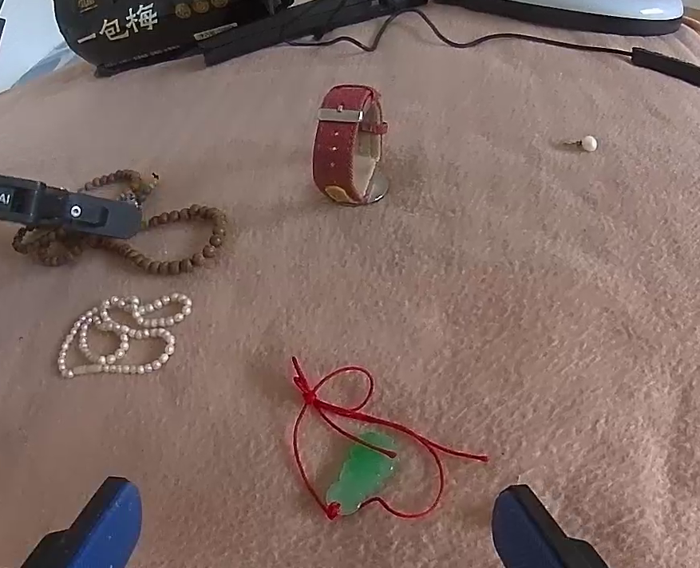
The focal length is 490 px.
Query: how far away is the spot at pixel <369, 419> from the camera in this shot
Result: 6.6 in
Query: Is the spot at pixel <175, 53> or is the spot at pixel <682, 333> the farther one from the camera?
Result: The spot at pixel <175, 53>
Query: Which one is farther, camera-wise: the spot at pixel <328, 261> or the spot at pixel <214, 524>?
Result: The spot at pixel <328, 261>
Query: What's the range from the camera to the spot at pixel <25, 526>?
Result: 6.3 in
